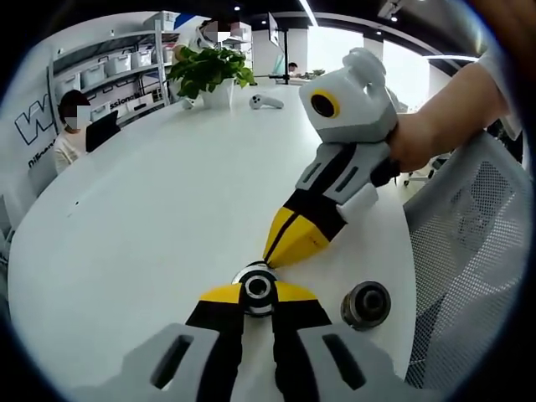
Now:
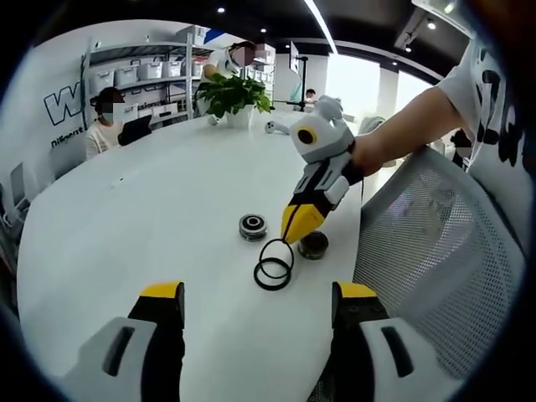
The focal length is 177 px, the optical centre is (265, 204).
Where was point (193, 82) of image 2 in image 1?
[166, 69]
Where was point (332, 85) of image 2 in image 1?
[314, 58]
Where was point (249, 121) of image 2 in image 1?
[229, 97]
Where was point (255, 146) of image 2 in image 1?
[239, 126]
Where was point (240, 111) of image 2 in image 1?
[218, 88]
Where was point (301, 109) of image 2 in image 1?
[286, 82]
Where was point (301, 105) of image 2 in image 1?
[286, 78]
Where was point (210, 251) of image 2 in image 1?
hidden
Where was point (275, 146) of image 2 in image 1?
[266, 125]
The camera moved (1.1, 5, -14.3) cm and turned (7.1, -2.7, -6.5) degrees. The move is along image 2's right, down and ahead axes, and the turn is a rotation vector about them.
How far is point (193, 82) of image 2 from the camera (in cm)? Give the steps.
Match in image 1: (166, 69)
Lens distortion: too large to triangulate
Depth by eye: about 214.8 cm
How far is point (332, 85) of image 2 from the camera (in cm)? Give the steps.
Match in image 1: (314, 58)
Lens distortion: too large to triangulate
Depth by eye: about 407.1 cm
